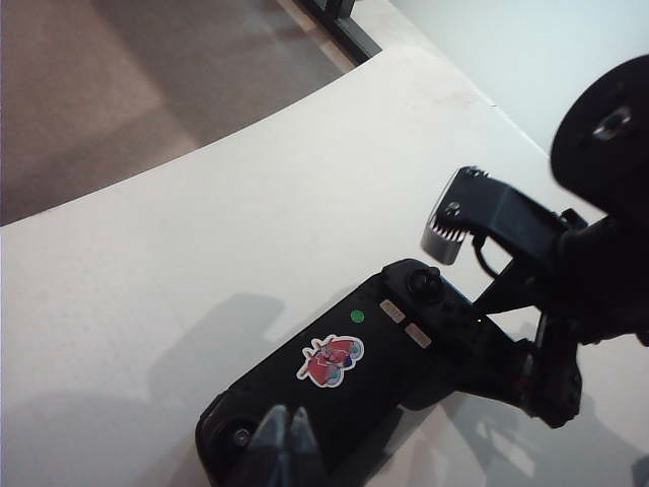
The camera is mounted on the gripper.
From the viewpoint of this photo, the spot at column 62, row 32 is 133.8 centimetres away.
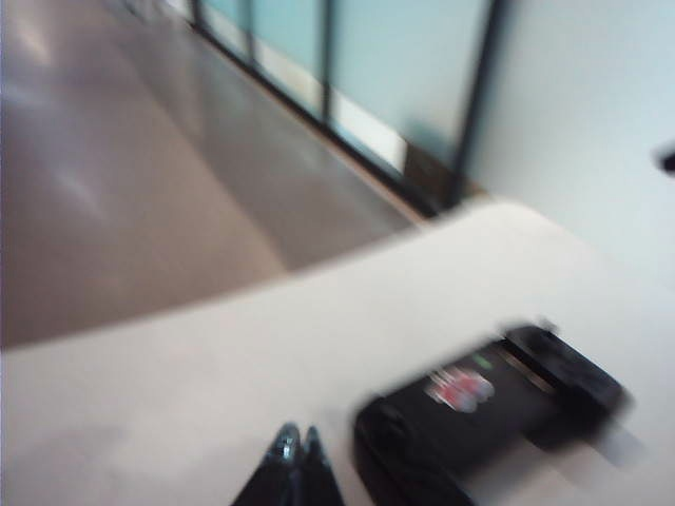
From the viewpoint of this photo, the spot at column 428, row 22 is 174.2 centimetres away.
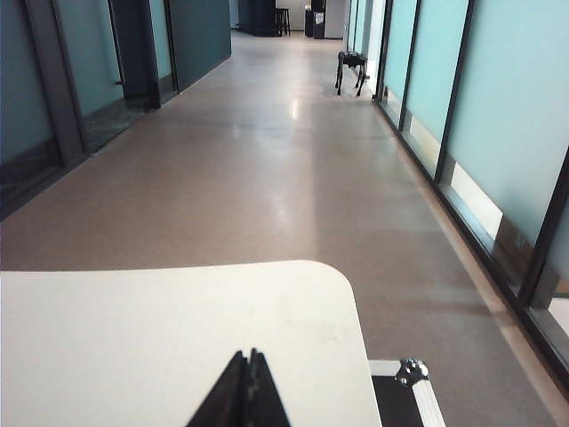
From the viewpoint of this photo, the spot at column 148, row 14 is 336.2 centimetres away.
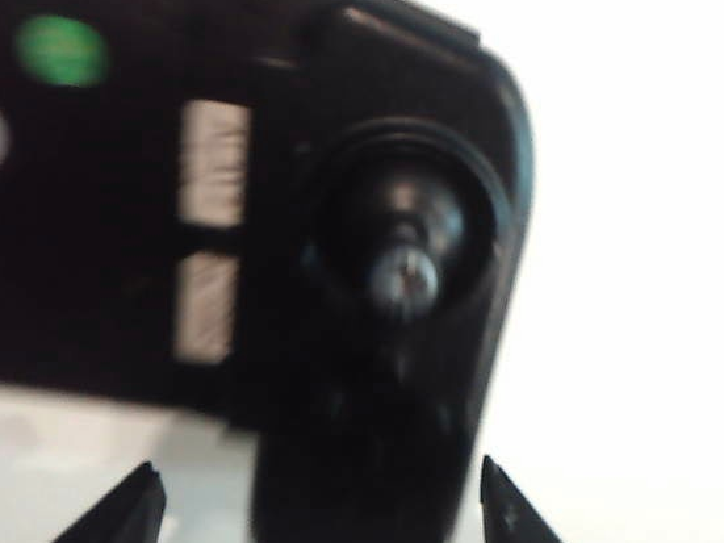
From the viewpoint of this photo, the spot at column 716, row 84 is 11.2 centimetres away.
